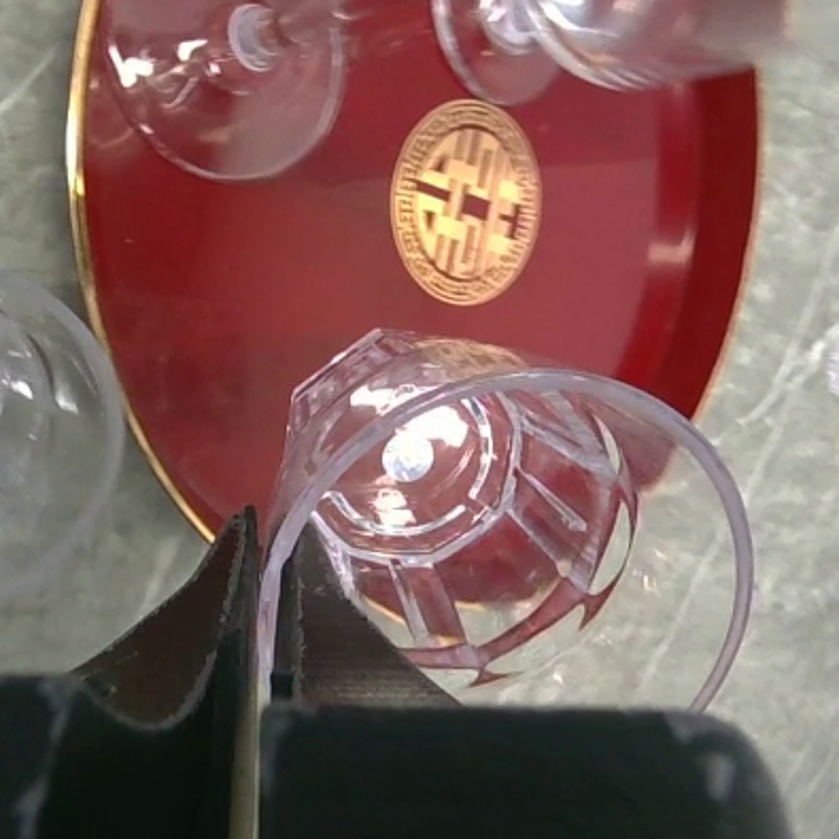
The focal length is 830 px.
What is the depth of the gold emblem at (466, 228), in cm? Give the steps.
Real size ≈ 7.0 cm
Opposite edges: (466, 100), (466, 304)
Size in pixels = 304 - 100 = 204 px
Depth = focal length · real size / size in pixels = 830 · 7.0 / 204 = 28.5 cm
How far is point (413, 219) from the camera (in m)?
0.282
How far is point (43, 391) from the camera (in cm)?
22.8
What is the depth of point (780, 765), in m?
0.561
